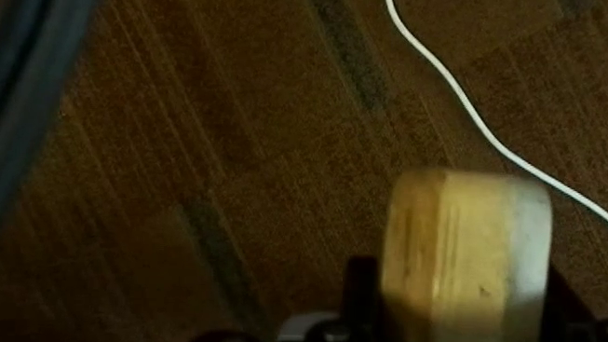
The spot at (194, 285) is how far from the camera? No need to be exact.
102 cm

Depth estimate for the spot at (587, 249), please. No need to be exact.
99 cm

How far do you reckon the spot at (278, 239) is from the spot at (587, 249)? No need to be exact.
45 cm

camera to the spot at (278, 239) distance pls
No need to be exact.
101 cm

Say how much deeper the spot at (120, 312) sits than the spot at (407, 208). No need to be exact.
87 cm

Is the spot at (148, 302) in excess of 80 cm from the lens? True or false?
true

